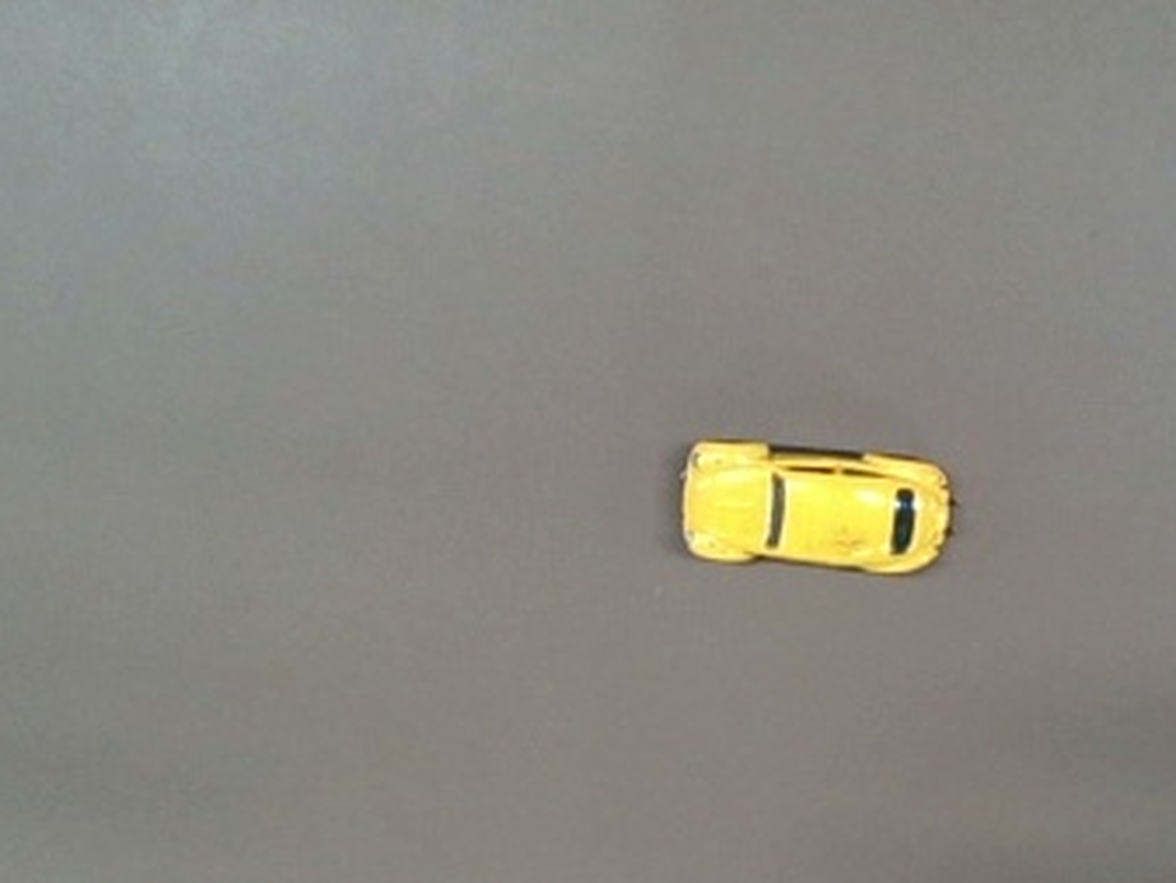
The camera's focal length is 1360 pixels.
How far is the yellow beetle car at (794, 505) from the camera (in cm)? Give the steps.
Physical size ≈ 10.4 cm
Endpoints: (686, 498), (951, 516)
Size in the image = √((951 − 686)² + (516 − 498)²) = 266 px
Distance = focal length × physical size ÷ size in the image = 1360 × 10.4 ÷ 266 = 53.2 cm
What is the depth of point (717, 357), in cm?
54.6
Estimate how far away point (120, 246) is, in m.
0.547
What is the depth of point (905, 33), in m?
0.516
